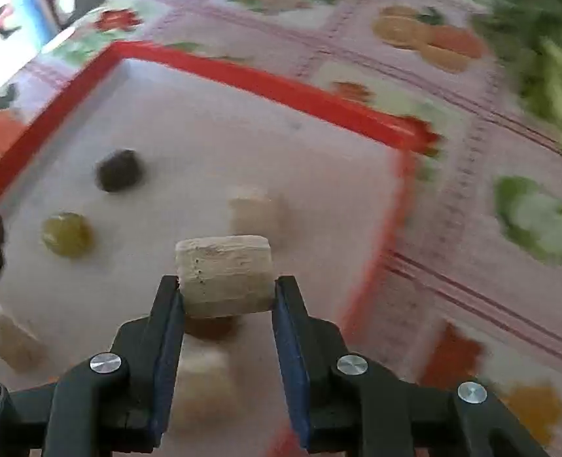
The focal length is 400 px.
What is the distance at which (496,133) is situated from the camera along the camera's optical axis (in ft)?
0.724

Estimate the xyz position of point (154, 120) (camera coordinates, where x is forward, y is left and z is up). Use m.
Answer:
(0.228, 0.076, 0.065)

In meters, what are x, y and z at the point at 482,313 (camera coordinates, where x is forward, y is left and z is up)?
(0.173, -0.097, -0.042)

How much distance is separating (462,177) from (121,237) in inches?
7.34

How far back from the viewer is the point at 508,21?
0.797 feet

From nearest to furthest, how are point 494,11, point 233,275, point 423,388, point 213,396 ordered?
point 423,388 → point 233,275 → point 213,396 → point 494,11

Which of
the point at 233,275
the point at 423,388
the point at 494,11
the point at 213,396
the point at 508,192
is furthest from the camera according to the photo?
the point at 494,11

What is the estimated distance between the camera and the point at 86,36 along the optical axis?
269 millimetres

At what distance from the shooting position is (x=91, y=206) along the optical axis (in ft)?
0.664

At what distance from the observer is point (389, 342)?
171 millimetres

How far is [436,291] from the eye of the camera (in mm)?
180

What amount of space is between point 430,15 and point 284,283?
274 millimetres

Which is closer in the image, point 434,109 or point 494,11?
point 434,109

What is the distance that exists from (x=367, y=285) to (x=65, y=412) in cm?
11.7

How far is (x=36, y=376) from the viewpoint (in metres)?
0.159

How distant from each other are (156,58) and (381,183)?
15.6 centimetres

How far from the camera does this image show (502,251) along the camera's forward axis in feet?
0.612

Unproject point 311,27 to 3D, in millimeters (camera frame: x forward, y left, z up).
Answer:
(272, -26, 147)

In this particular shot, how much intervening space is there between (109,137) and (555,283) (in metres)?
0.269

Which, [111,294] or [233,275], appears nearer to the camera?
[233,275]

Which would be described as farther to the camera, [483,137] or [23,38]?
[23,38]

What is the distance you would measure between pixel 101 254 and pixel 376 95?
0.608ft

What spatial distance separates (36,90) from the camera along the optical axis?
24.3 cm
